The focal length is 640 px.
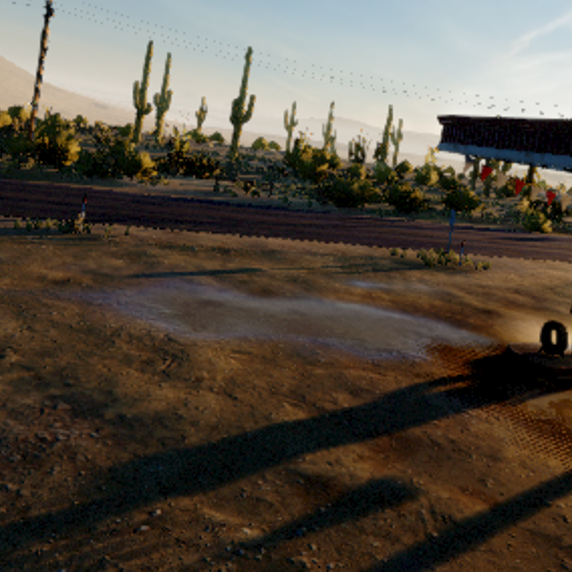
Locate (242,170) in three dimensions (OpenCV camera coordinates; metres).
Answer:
(-3.23, -9.11, 49.94)

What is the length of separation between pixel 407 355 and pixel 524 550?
579cm

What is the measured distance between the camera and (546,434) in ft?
32.5

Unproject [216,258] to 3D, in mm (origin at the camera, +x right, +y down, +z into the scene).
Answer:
(-1834, -838, 18239)

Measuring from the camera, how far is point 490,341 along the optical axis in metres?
14.4

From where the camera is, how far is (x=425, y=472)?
27.4 feet

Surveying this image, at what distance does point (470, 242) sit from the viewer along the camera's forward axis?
1081 inches

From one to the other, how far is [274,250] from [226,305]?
615 cm

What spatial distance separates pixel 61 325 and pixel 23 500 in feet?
17.3

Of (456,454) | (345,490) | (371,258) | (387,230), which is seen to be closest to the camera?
(345,490)

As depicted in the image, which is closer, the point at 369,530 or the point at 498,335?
the point at 369,530

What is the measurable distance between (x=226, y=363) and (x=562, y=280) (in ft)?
50.1

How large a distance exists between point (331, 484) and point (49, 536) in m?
2.90

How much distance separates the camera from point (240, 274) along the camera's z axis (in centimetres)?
1691

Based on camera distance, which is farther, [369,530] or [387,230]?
[387,230]

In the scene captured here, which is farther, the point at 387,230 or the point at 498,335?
the point at 387,230

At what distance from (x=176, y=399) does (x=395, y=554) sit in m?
3.90

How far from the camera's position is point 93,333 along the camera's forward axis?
1174 cm

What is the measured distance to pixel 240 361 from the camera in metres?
11.2

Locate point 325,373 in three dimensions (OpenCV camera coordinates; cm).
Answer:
(71, 139, 1116)

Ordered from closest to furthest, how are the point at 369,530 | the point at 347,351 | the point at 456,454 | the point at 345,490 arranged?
the point at 369,530
the point at 345,490
the point at 456,454
the point at 347,351

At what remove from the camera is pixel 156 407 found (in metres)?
9.16

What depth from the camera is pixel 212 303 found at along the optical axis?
47.0 feet
